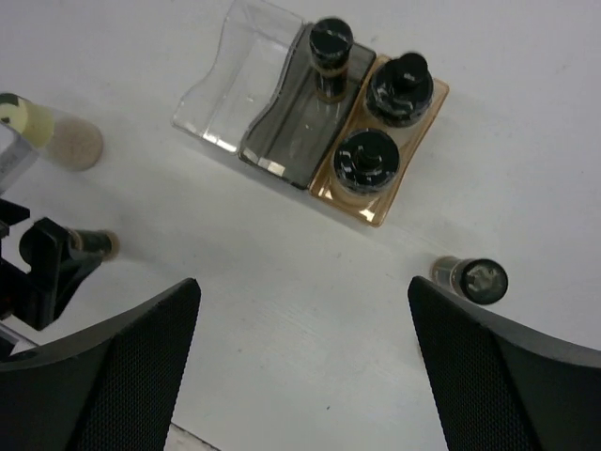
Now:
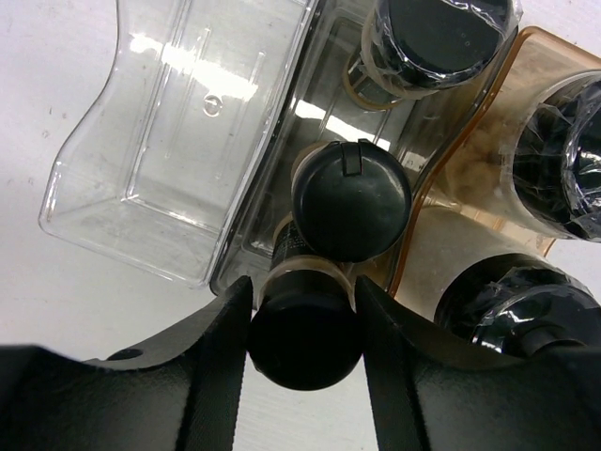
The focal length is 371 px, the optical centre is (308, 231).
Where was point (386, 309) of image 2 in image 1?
on the gripper
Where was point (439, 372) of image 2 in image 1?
on the gripper
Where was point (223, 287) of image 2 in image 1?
[244, 158]
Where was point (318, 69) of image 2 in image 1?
[303, 83]
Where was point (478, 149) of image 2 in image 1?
[360, 100]
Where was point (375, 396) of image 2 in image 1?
on the gripper
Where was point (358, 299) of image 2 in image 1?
on the gripper
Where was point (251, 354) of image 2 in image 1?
on the gripper
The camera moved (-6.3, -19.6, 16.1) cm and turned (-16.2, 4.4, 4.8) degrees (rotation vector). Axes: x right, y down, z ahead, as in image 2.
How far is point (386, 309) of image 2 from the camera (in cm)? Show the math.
Same point in image 1: it moves with the camera, so can't triangulate
Depth ~ 10.3 cm
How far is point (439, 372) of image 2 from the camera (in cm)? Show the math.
Same point in image 1: it moves with the camera, so can't triangulate
Depth ~ 5.6 cm
